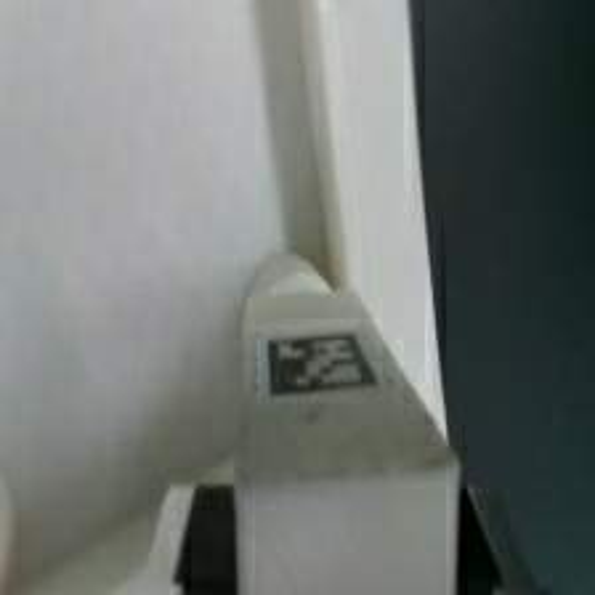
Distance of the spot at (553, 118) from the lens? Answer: 173 millimetres
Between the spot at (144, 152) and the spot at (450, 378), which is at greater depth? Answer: the spot at (450, 378)
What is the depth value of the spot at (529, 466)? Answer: 189 millimetres
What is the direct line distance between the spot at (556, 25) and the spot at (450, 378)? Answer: 91 millimetres
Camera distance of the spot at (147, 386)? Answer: 147 millimetres
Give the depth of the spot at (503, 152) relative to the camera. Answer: 170 millimetres
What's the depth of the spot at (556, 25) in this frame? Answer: 169 millimetres
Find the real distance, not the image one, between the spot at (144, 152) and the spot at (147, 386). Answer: 45 millimetres
